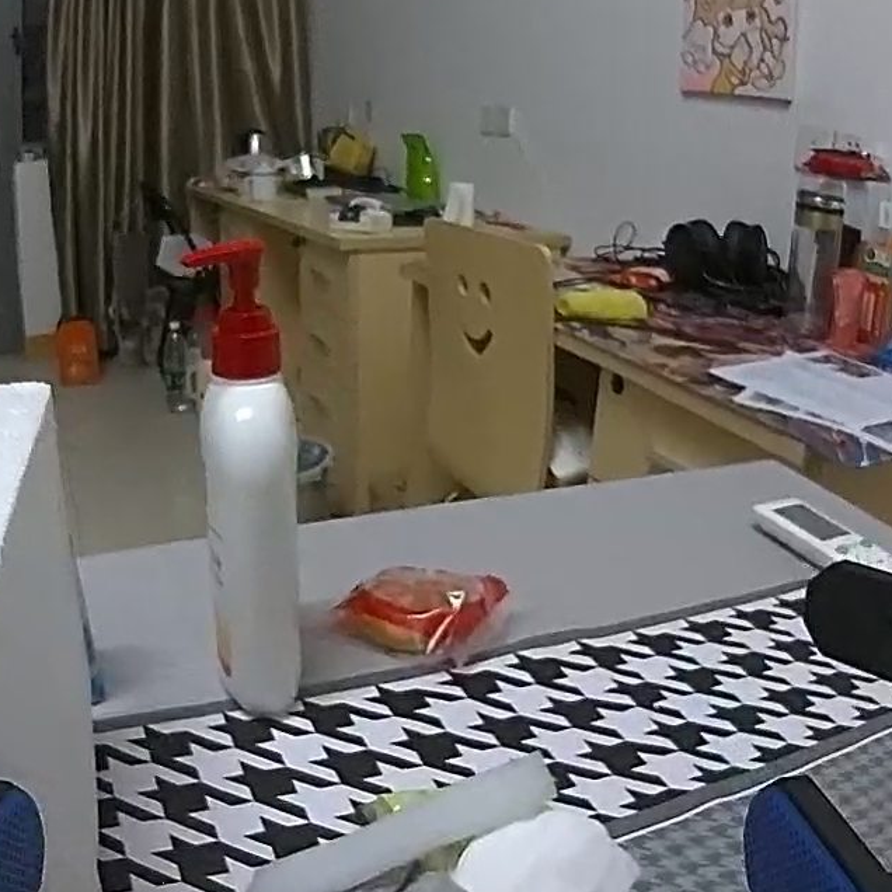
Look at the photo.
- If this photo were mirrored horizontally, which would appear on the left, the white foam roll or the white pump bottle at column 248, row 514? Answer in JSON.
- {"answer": "the white foam roll"}
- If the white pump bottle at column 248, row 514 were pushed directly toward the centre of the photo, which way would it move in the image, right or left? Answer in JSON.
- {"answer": "right"}
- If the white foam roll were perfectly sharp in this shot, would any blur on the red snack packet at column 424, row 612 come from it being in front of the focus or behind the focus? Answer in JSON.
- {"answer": "behind the focus"}
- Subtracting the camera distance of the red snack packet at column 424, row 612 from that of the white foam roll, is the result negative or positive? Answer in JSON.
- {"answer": "negative"}
